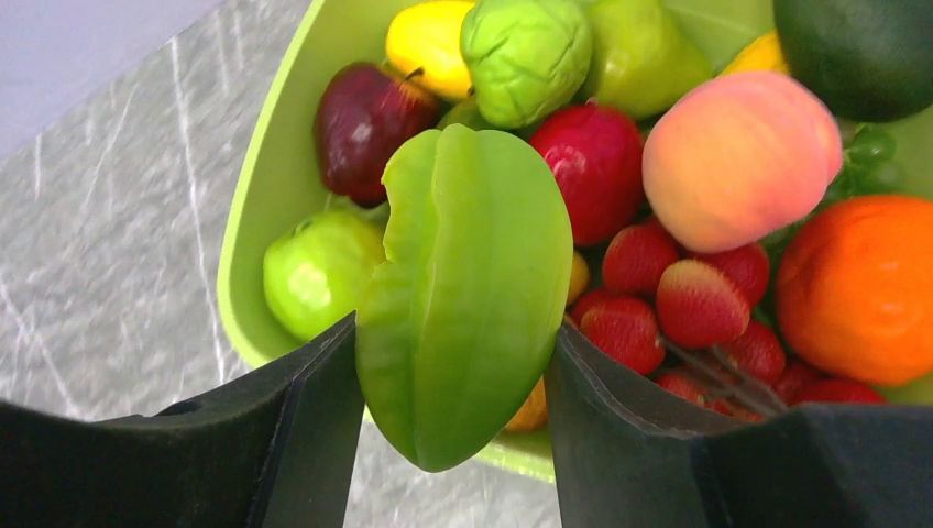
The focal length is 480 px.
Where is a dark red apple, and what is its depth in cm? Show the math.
Position in the image: (363, 116)
Opposite edges: (327, 186), (399, 78)
Span in pixels = sqrt((399 - 327)^2 + (186 - 78)^2) = 130 px
True span ≈ 7.8 cm
Distance = focal length * true span / span in pixels = 480 * 7.8 / 130 = 28.8 cm
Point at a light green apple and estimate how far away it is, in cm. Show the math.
Position in the image: (314, 275)
Opposite edges: (269, 308), (379, 228)
Span in pixels = sqrt((379 - 269)^2 + (308 - 228)^2) = 136 px
True span ≈ 7.4 cm
Distance = focal length * true span / span in pixels = 480 * 7.4 / 136 = 26.1 cm
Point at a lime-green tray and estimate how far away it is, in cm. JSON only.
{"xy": [245, 253], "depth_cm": 26.7}
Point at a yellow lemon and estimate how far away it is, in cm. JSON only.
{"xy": [424, 44], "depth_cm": 29.5}
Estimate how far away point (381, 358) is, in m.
0.121
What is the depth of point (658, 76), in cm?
26.2
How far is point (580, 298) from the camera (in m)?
0.249
